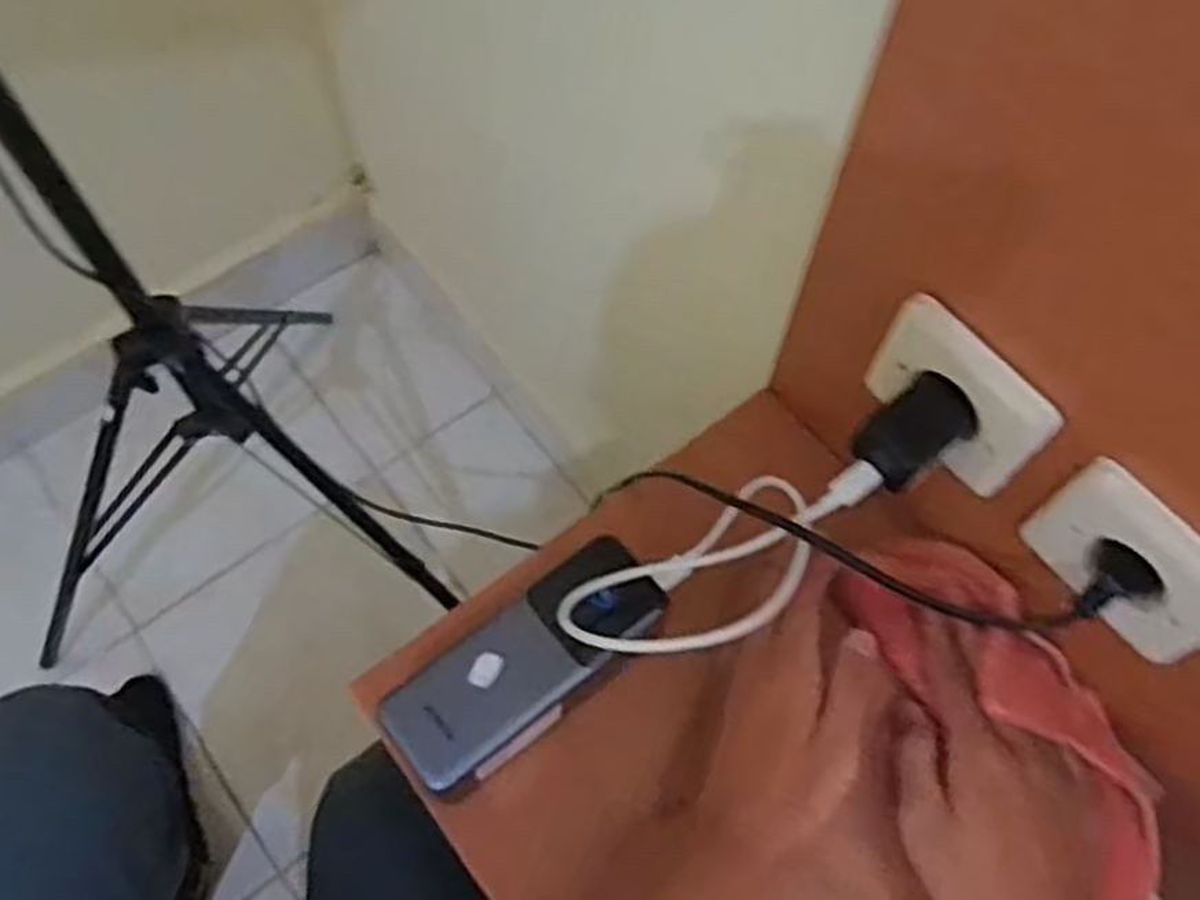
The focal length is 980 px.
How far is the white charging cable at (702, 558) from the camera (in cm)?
45.7
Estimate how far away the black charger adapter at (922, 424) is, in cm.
43.9
